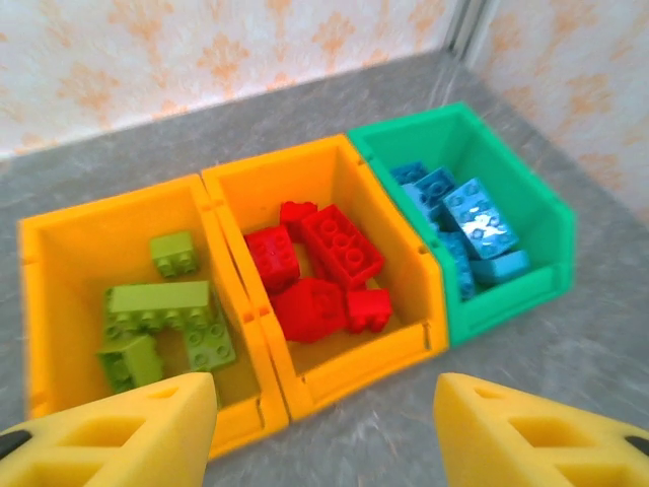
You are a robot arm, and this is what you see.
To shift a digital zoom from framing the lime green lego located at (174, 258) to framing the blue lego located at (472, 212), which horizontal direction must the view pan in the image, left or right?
right
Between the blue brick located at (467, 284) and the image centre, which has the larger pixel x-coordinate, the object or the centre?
the object
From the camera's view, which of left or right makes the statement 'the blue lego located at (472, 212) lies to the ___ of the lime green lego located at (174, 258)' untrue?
left
